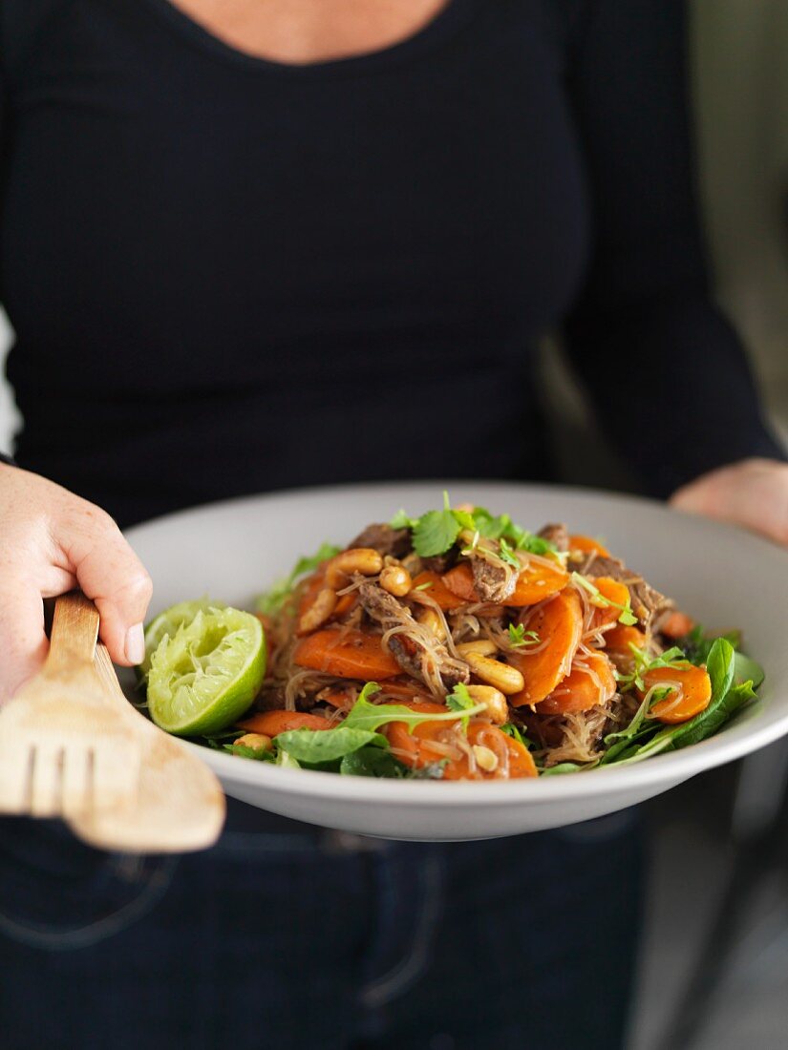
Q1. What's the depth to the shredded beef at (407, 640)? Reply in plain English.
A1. I'd estimate 59.2 centimeters.

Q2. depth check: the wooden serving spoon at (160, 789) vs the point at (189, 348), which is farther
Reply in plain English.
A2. The farther one is the point at (189, 348).

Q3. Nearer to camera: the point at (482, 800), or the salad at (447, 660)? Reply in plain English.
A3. It's the point at (482, 800).

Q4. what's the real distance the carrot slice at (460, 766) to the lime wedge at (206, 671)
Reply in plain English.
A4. 11.1 centimeters

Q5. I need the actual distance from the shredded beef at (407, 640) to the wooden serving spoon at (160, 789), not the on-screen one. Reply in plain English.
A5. Around 15.1 centimeters, point to point.

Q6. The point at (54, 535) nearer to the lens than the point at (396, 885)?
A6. yes

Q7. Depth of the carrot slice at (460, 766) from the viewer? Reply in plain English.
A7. Looks like 53.7 centimeters.

